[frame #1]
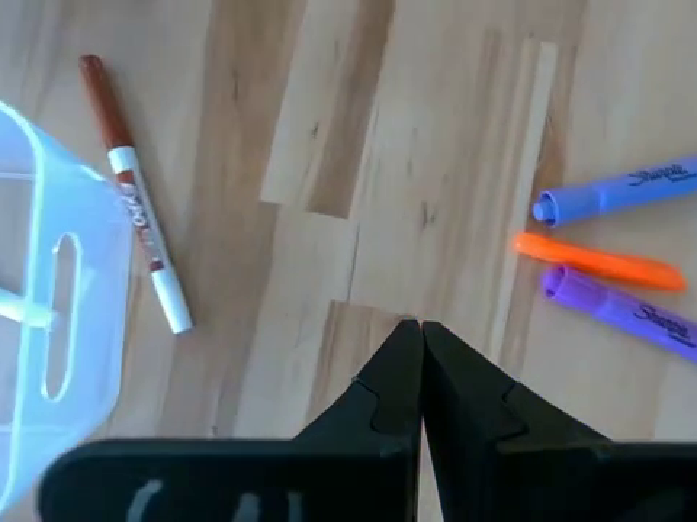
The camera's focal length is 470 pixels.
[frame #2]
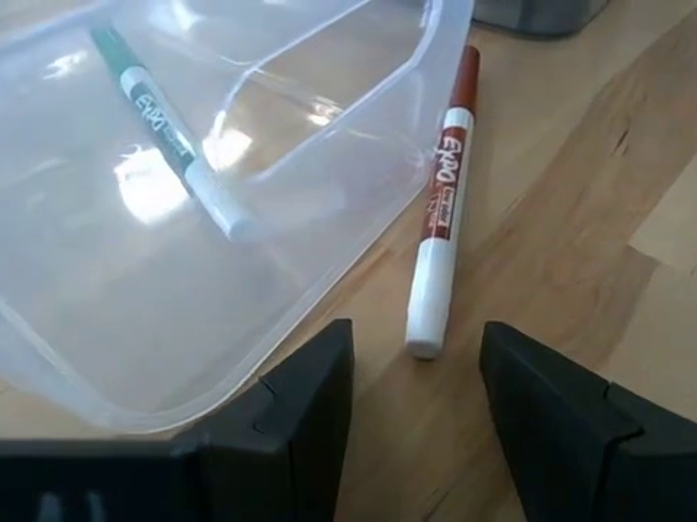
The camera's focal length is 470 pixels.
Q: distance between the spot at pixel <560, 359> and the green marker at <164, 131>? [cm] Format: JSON {"result_cm": 12.7}
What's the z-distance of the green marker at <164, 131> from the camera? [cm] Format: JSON {"result_cm": 14.6}
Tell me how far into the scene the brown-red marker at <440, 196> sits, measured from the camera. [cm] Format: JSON {"result_cm": 12.9}
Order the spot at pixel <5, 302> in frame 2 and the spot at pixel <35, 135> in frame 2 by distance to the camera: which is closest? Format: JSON {"result": "spot at pixel <5, 302> in frame 2"}
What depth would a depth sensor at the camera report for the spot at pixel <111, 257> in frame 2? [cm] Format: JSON {"result_cm": 12.6}
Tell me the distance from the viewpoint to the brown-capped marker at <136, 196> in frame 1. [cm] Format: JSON {"result_cm": 22.8}
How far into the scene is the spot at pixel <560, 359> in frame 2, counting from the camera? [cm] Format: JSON {"result_cm": 8.2}
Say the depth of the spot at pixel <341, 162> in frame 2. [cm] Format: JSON {"result_cm": 14.7}
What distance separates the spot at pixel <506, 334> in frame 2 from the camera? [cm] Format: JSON {"result_cm": 9.6}
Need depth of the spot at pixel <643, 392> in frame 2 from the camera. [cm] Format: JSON {"result_cm": 10.2}
